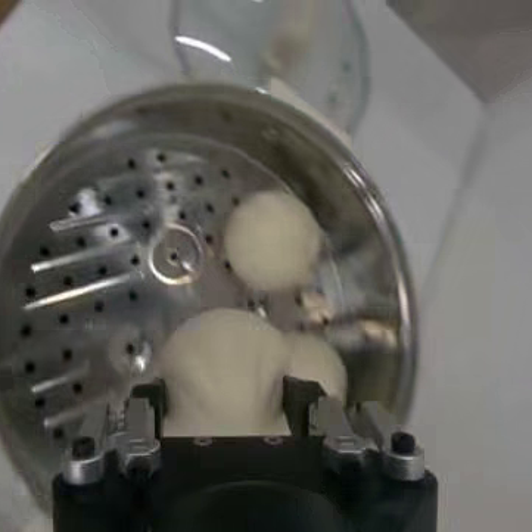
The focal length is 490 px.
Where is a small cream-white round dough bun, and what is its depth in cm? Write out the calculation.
Position in the image: (274, 232)
Edge pixels: (273, 190), (273, 291)
Size in the image = 291 − 190 = 101 px
Actual size ≈ 7.4 cm
Depth = focal length × actual size / size in the image = 490 × 7.4 / 101 = 35.9 cm
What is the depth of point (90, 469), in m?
0.14
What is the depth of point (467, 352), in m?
0.57
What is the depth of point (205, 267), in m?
0.37
